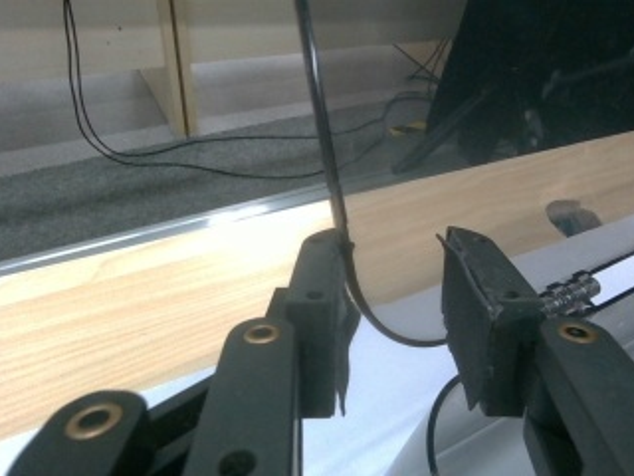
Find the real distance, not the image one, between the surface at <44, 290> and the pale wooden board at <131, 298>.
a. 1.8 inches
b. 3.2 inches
a
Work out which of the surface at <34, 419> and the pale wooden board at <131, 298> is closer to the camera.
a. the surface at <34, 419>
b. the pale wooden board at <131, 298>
a
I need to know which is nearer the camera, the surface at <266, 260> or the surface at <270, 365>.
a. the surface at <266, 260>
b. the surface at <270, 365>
b
